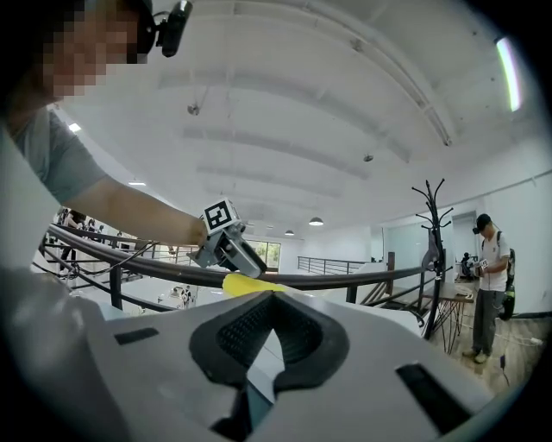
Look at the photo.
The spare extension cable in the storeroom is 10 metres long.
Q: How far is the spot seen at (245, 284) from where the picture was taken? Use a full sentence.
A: Judging by eye, the spot seen at (245, 284) is 28 cm from the camera.
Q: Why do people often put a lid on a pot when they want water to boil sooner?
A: A lid traps heat and steam, so the water warms up faster.
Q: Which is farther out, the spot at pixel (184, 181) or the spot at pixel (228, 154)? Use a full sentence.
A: Between the spot at pixel (228, 154) and the spot at pixel (184, 181), the one that lies farther from the camera is the spot at pixel (184, 181).
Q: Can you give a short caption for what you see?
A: Hand-held grippers at work in a bright indoor space
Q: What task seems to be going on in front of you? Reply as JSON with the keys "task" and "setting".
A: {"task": "handling an object with hand-held grippers", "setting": "indoor space with railings"}
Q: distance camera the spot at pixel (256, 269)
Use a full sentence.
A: From the viewpoint of this photo, the spot at pixel (256, 269) is 27 cm away.
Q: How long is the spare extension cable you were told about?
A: The spare extension cable is 10 metres long.
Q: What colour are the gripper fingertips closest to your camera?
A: The gripper fingertips closest to my camera are black.
